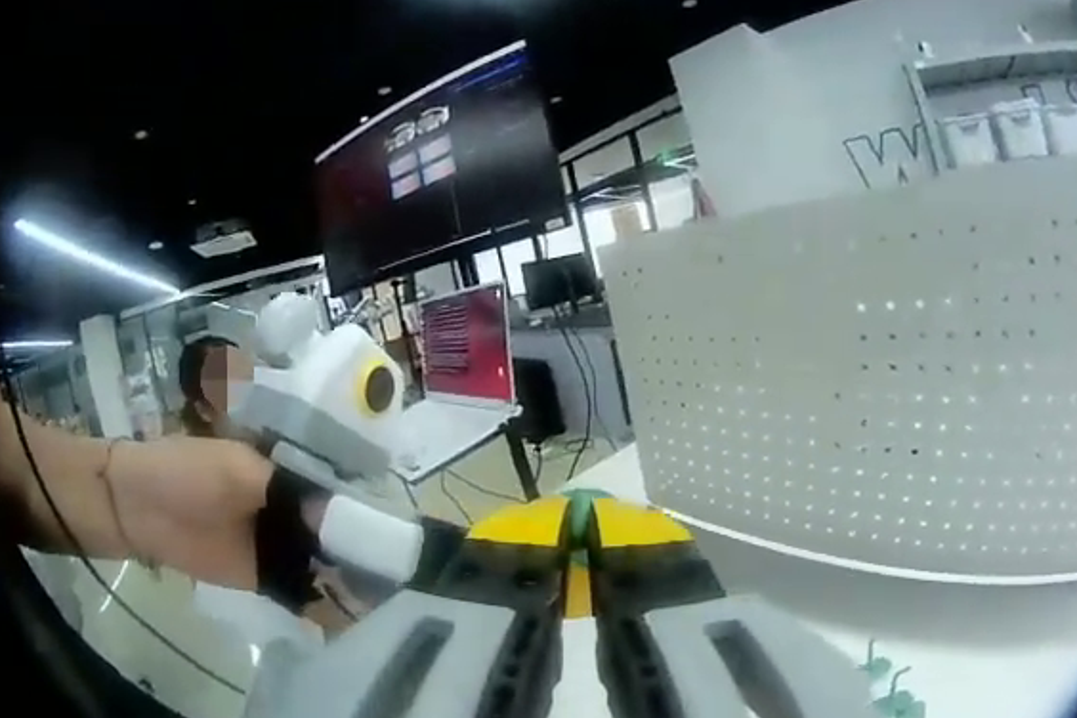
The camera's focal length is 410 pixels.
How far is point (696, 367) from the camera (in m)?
0.41
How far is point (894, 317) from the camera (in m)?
0.24
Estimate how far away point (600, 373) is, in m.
2.70
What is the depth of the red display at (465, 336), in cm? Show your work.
Physical span: about 22.1 cm
Edge pixels: (463, 292), (469, 397)
Span in pixels = sqrt((469 - 463)^2 + (397 - 292)^2) = 105 px
Depth = focal length * physical span / span in pixels = 410 * 22.1 / 105 = 86.3 cm
